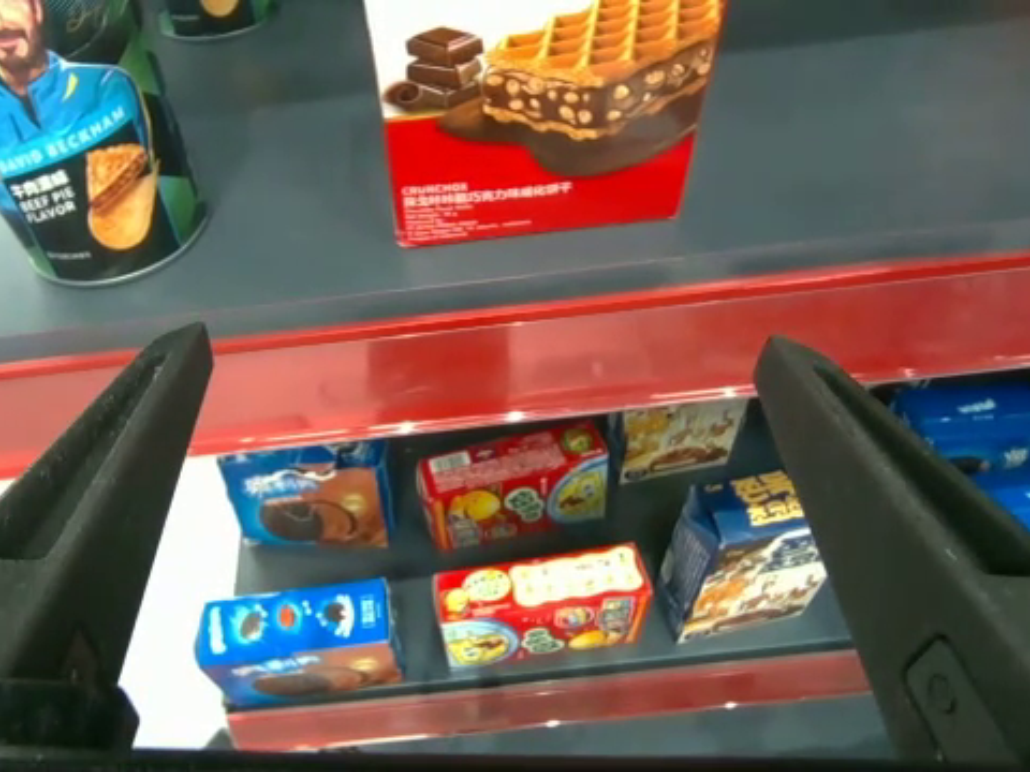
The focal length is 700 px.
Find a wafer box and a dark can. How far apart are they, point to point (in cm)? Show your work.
Wafer box: pixel (543, 93), depth ≈ 19.5 cm
Dark can: pixel (33, 73), depth ≈ 18.9 cm
Offset in the image plane ≈ 14.0 cm
Depth offset = 19.5 - 18.9 = 0.6 cm
Total distance = √(offset in the image plane² + depth offset²) = √(14.0² + 0.6²) = 14.0 cm
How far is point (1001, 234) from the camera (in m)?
0.221
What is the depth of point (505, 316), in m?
0.216
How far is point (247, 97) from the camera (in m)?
0.318
